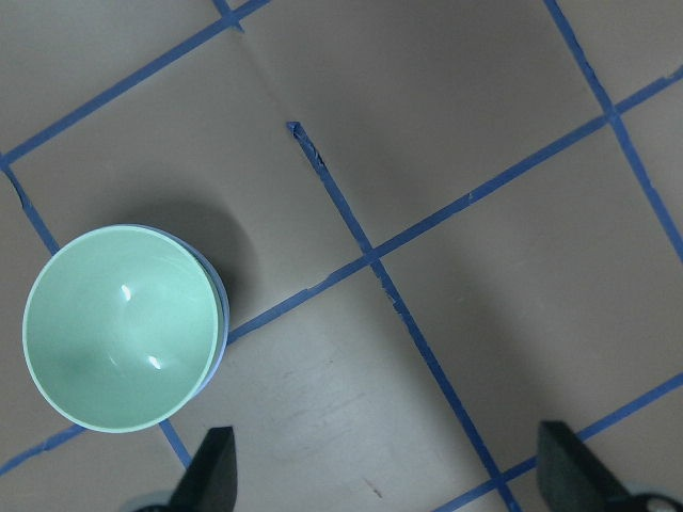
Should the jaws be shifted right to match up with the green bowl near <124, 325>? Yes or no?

No.

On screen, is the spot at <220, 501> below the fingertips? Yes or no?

Yes.

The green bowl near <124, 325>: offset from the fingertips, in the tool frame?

Left 0.205 metres, then down 0.032 metres, then forward 0.265 metres.

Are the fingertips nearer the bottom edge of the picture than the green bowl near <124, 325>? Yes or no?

Yes.

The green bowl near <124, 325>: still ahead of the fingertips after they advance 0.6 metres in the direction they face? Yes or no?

No.

